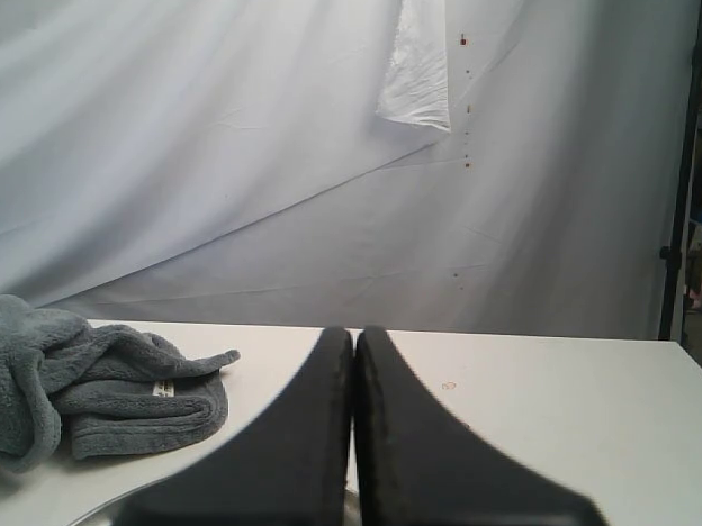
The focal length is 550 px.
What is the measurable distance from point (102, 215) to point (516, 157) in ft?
2.979

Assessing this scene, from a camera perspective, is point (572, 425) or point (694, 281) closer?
point (572, 425)

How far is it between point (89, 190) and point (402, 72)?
2.347 feet

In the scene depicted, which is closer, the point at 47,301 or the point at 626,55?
the point at 626,55

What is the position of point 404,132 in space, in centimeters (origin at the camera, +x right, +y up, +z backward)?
(11.2, 27.5, -115.5)

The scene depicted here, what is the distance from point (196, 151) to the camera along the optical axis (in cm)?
118.1

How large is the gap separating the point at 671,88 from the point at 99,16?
117.0 cm

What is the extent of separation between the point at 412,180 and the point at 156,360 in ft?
2.579

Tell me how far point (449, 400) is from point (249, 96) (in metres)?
0.819

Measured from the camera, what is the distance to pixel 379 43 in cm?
110.6

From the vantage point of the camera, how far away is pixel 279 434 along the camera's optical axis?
0.075 metres

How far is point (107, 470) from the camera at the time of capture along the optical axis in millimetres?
474

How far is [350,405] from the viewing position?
0.100 m

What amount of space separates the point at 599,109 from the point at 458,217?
358 mm

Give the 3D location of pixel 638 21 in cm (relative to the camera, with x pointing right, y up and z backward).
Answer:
(57.0, 47.9, -109.5)

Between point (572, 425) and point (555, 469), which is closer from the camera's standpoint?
point (555, 469)

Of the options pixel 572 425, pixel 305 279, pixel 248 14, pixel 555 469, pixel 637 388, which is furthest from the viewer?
pixel 305 279

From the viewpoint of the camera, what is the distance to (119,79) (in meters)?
1.146

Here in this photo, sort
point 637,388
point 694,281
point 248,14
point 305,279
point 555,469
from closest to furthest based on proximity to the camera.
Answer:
point 555,469 < point 637,388 < point 248,14 < point 305,279 < point 694,281

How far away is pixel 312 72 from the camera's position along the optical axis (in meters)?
1.130

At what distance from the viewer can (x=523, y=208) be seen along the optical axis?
120.9 centimetres

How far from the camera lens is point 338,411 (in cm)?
8.2

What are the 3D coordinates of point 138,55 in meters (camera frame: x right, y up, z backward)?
(-0.437, 0.428, -1.132)
